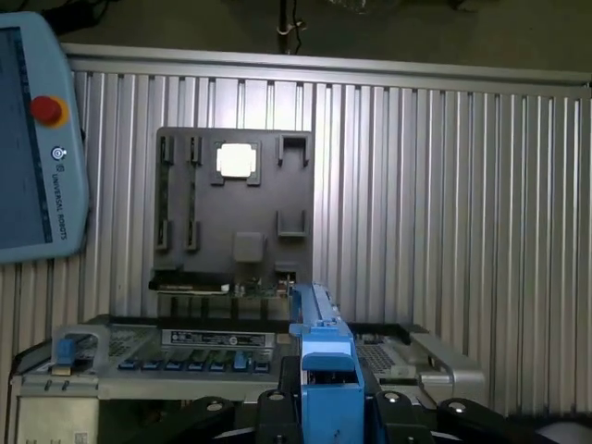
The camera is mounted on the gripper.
If you measured straight from the spot at pixel (36, 285) to the spot at pixel (367, 139) with a ruler, what would you get, in inches?
18.7 in.

Find the red button and give the pixel. Not visible? Then just say "NOT_FOUND".
(49, 109)

Point to the pale blue teach pendant, then give the depth in inches. Not visible? Then just say "NOT_FOUND".
(27, 140), 17.0 in

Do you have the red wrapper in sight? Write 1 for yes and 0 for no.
0

At which pixel can you see the small square processor chip, and how far away, in inches? Not visible? Then just say "NOT_FOUND".
(237, 159), 18.2 in

